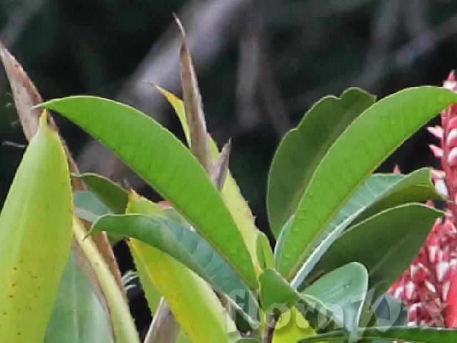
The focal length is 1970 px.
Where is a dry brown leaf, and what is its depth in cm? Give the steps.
Location: (192, 103)
Edge pixels: (176, 16), (206, 170)
Span in the image = sqrt((206 - 176)**2 + (170 - 16)**2) = 157 px
Actual span ~ 10.5 cm
Distance = focal length * actual span / span in the image = 1970 * 10.5 / 157 = 131.8 cm
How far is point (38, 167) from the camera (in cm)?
131.5
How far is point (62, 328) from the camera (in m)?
1.43
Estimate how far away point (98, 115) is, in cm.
103.0
